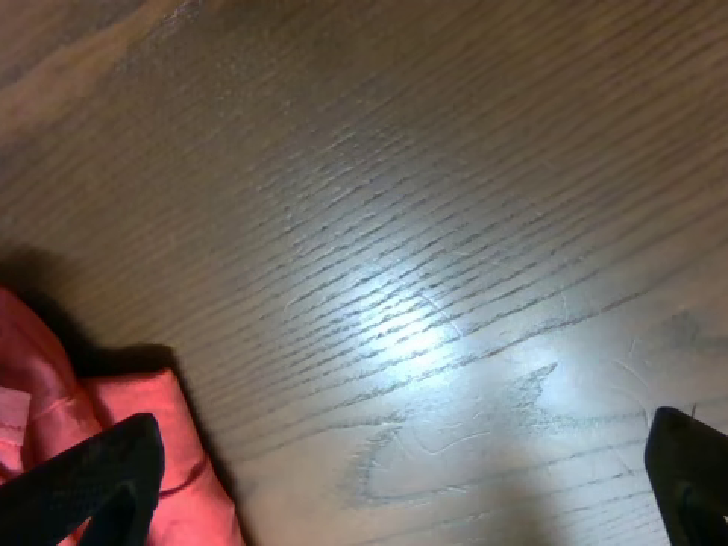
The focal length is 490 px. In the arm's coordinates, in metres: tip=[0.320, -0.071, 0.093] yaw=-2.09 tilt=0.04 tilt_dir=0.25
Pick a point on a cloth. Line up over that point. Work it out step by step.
Cloth: pixel (26, 410)
Spot straight below the gripper: (409, 255)
Gap right in the image: about -0.152 m
Gap up in the image: about -0.058 m
Image right, in the arm's axes = (cos(yaw), sin(yaw)) = (cos(-2.09), sin(-2.09)) = (-0.496, -0.868)
Image up, in the arm's axes = (-sin(yaw), cos(yaw)) = (0.868, -0.496)
Move = gap right * image right + gap up * image up = -0.152 * (-0.496, -0.868) + (-0.058) * (0.868, -0.496) = (0.025, 0.161) m
Target = tip + move = (0.320, -0.071) + (0.025, 0.161) = (0.345, 0.090) m
Length of the move = sqrt(0.025^2 + 0.161^2) = 0.163 m
Lined up before moving (within 0.02 m)? 0.163 >= 0.02, so no
